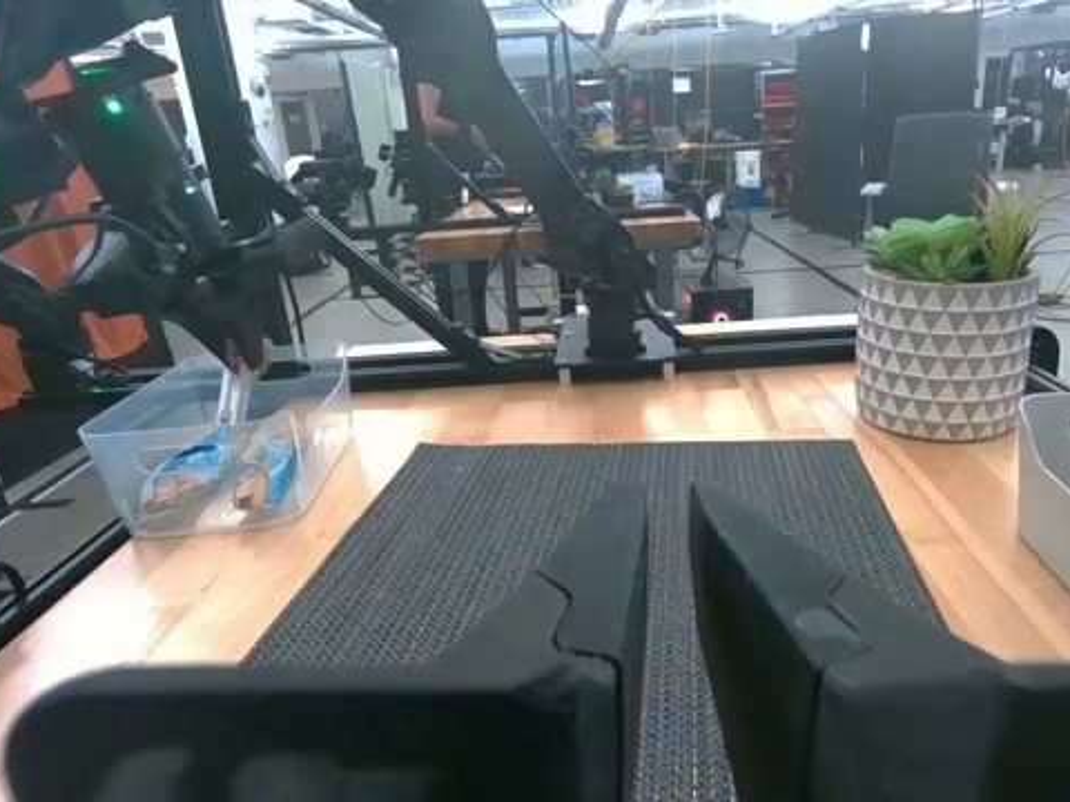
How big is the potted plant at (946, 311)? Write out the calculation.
Physical size ≈ 17.2 cm
Opposite edges: (937, 440), (954, 218)
Size in the image = √((954 - 937)² + (440 - 218)²) = 223 px
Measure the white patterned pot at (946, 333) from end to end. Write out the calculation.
Physical size ≈ 12.0 cm
Opposite edges: (942, 440), (948, 286)
Size in the image = √((948 - 942)² + (440 - 286)²) = 154 px
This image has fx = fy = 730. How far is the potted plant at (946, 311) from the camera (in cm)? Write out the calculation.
Depth = focal length · physical size / size in the image = 730 · 17.2 / 223 = 56.3 cm
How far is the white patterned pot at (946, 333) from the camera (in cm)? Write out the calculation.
Depth = focal length · physical size / size in the image = 730 · 12.0 / 154 = 56.9 cm
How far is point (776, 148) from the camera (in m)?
4.362
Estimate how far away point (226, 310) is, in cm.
51.6
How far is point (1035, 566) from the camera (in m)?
0.406
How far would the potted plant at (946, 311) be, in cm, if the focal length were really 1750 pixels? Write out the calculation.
Depth = focal length · physical size / size in the image = 1750 · 17.2 / 223 = 135.0 cm
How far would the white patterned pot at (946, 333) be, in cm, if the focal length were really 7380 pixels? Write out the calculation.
Depth = focal length · physical size / size in the image = 7380 · 12.0 / 154 = 575.1 cm
